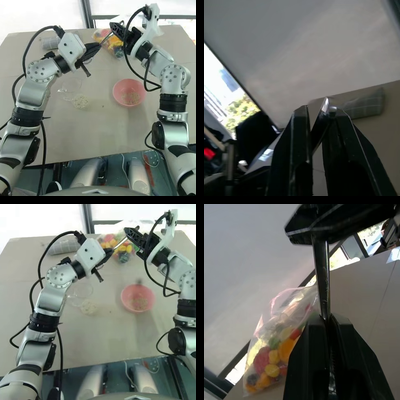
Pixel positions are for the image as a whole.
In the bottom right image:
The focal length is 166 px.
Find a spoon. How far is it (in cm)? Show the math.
Pixel: (321, 274)
Endpoints: (320, 241), (329, 319)
Apparent size = sqrt((329 - 320)^2 + (319 - 241)^2) = 79 px
Physical size ≈ 4.0 cm
Distance from the camera = focal length * physical size / apparent size = 166 * 4.0 / 79 = 8.4 cm
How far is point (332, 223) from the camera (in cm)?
7.2
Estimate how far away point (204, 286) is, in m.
0.645
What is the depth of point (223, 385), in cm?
66.1
